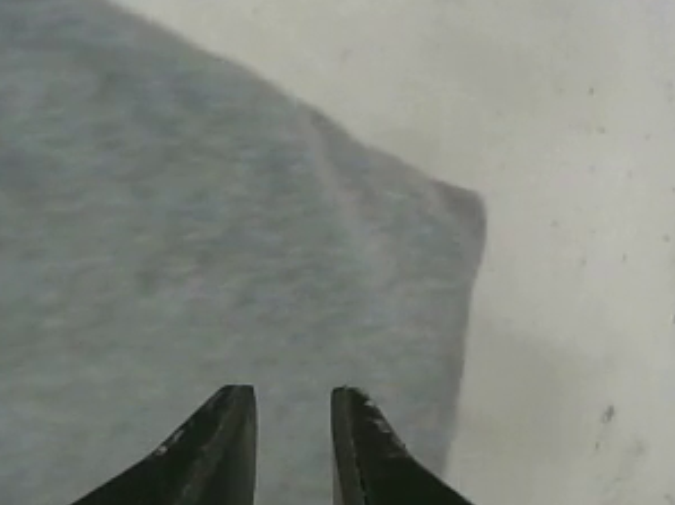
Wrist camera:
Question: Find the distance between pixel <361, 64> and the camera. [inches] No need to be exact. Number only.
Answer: 14

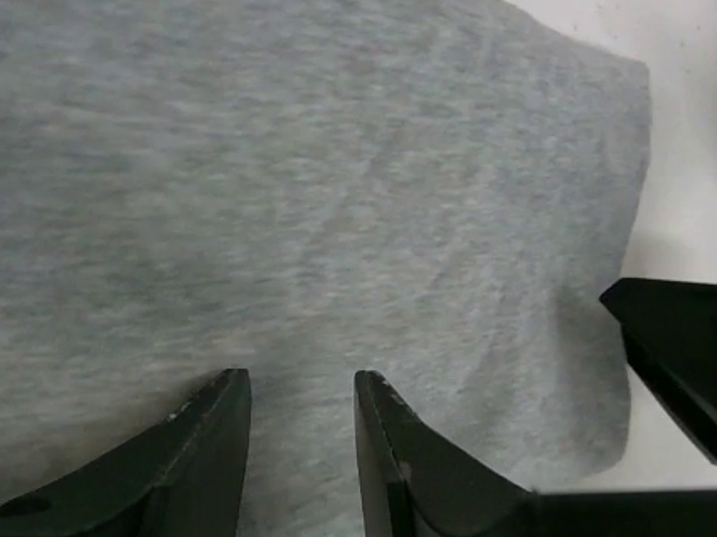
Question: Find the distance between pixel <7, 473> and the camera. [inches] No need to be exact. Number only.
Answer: 5

